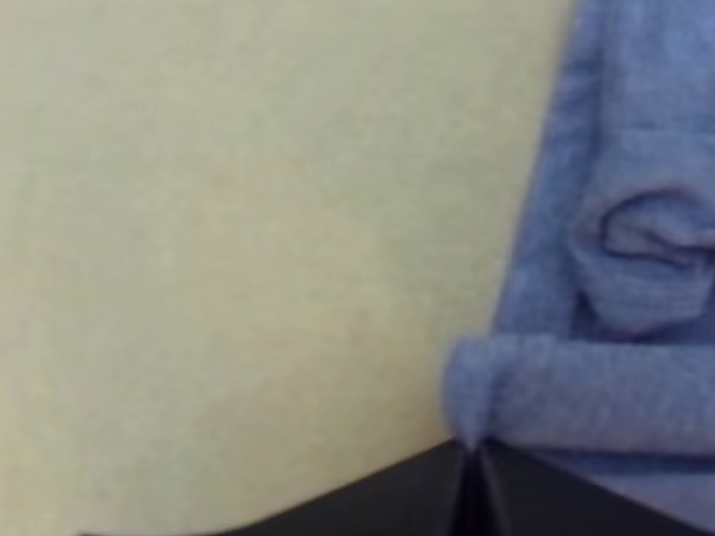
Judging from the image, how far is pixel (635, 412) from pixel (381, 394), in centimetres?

6.3 cm

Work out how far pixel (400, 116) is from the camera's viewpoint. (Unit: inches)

6.5 in

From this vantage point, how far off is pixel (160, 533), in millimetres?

146 mm

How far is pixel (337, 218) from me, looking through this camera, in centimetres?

16.0 cm

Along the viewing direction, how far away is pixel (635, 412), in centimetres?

12.2 cm

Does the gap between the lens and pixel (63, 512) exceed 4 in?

yes

